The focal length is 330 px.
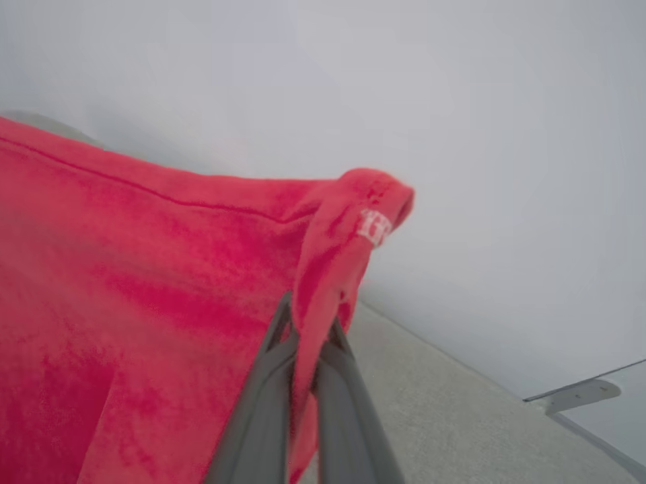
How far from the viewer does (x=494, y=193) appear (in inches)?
14.34

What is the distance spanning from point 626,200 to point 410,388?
0.270 m

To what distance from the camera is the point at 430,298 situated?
1.728ft

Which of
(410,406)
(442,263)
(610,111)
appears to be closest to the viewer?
(610,111)

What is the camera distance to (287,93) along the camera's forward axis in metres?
0.375

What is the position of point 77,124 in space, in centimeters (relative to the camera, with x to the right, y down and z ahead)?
(-46.5, -22.4, 58.7)

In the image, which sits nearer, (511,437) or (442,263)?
(511,437)

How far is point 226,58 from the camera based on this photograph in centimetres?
37.4

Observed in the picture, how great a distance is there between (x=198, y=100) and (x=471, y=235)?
391mm

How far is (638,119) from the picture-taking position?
26.9cm

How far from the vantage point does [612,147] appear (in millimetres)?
291

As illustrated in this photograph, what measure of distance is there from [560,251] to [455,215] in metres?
0.115

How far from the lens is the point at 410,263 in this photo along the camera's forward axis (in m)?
0.491

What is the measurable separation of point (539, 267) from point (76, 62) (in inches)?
27.87

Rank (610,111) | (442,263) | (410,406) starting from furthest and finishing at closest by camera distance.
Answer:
(442,263) > (410,406) > (610,111)

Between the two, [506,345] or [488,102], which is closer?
[488,102]

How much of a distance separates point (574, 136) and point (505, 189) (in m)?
0.075

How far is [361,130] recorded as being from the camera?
1.222ft

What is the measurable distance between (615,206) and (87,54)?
0.676 m

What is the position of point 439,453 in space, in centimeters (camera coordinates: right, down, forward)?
(11.2, 20.4, 32.7)

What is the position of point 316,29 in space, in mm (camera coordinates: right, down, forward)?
(-6, -202, 314)

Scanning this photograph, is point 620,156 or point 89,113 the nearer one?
point 620,156

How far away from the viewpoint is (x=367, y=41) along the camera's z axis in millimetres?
304
